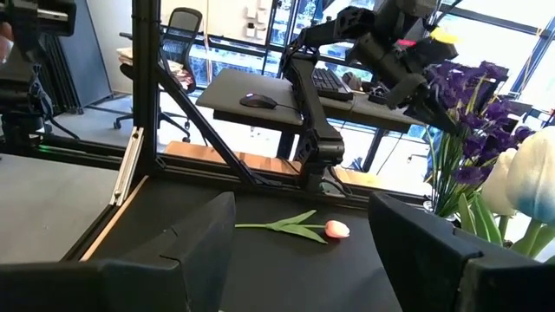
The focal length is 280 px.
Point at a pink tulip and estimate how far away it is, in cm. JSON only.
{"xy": [338, 230], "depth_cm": 53.1}
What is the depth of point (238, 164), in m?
0.604
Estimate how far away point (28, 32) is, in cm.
46.8
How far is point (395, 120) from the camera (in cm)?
95.5
